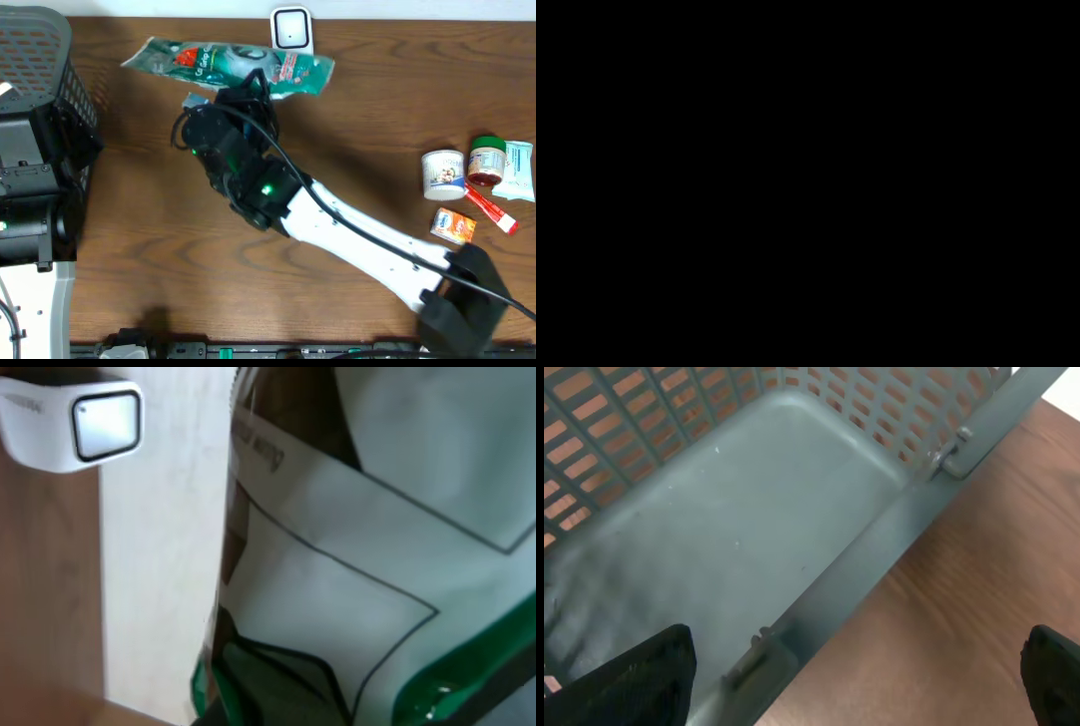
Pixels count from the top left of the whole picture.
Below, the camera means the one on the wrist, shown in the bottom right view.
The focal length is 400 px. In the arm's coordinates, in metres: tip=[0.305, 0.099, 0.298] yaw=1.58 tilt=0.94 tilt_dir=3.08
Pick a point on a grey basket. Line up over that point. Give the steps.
Grey basket: pixel (831, 469)
Going straight down, the gripper lands at: (821, 695)
Gap right in the image ~ -0.001 m
Gap up in the image ~ 0.230 m
Image right, in the arm's axes = (cos(yaw), sin(yaw)) = (cos(1.58), sin(1.58)) = (-0.009, 1.000)
Image up, in the arm's axes = (-sin(yaw), cos(yaw)) = (-1.000, -0.009)
Move = gap right * image right + gap up * image up = -0.001 * (-0.009, 1.000) + 0.230 * (-1.000, -0.009) = (-0.230, -0.003) m
Target = tip + move = (0.305, 0.099) + (-0.230, -0.003) = (0.075, 0.096) m
Distance to move = sqrt((-0.230)**2 + (-0.003)**2) = 0.230 m
Lined up to begin with (within 0.02 m)? 0.230 >= 0.02, so no
